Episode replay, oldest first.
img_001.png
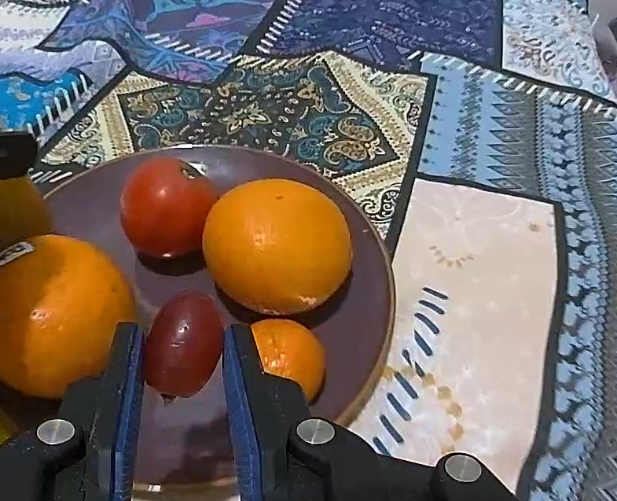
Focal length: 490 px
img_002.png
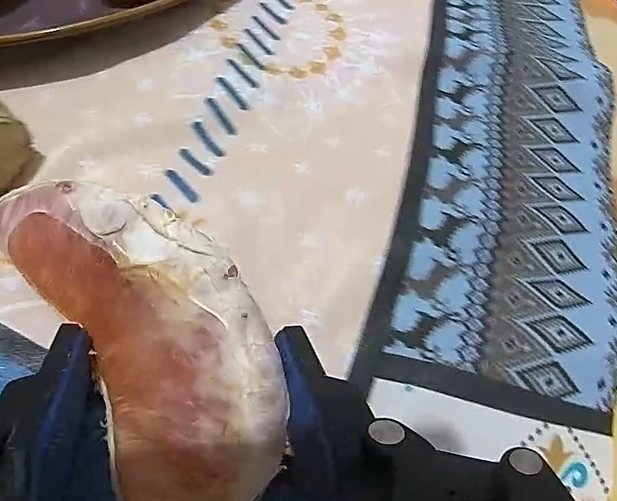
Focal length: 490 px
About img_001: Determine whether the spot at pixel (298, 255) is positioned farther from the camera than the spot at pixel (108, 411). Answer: yep
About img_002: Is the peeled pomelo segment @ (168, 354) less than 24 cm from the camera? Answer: yep
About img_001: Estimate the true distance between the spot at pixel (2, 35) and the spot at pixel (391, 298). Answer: 45.0 cm
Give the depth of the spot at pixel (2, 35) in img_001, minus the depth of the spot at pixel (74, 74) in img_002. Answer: 23.8 cm
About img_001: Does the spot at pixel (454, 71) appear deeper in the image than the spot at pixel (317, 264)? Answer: yep
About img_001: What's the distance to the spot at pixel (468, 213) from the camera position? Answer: 26.4 cm
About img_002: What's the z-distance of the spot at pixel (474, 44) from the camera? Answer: 18.3 cm
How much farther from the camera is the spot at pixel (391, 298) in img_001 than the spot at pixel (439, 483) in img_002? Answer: 13.8 cm
